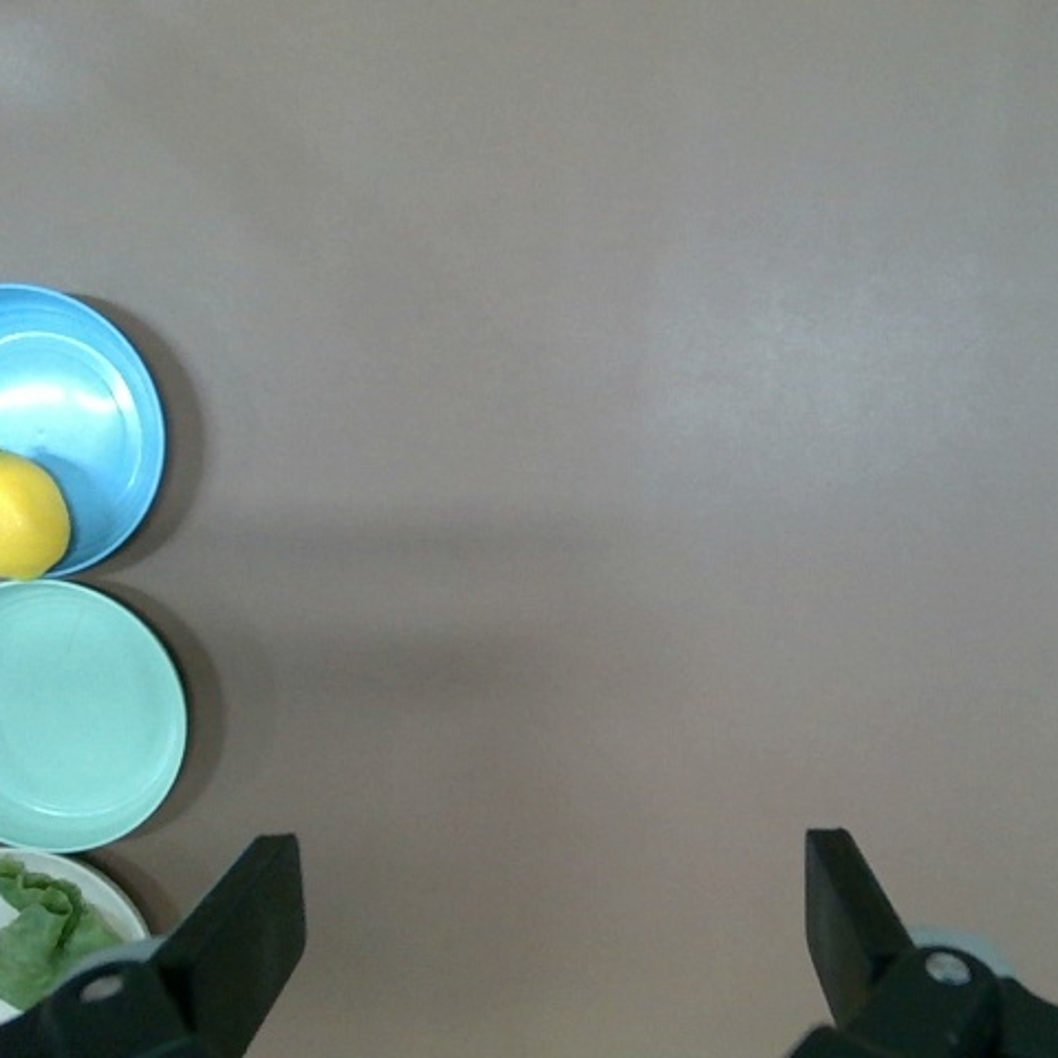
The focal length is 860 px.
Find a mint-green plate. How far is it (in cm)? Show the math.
Position in the image: (47, 706)
Endpoints: (46, 580), (46, 849)
Size in pixels = 849 - 580 = 269 px
Real size ~ 19.5 cm
Depth = focal length * real size / size in pixels = 860 * 19.5 / 269 = 62.3 cm
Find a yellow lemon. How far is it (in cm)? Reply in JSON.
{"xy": [7, 512], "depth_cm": 54.2}
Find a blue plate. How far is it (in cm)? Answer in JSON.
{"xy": [23, 369], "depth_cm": 58.2}
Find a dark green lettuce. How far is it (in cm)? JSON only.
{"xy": [58, 926], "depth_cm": 61.2}
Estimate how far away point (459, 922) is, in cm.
63.0
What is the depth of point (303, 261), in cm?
57.8
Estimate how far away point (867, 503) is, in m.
0.59
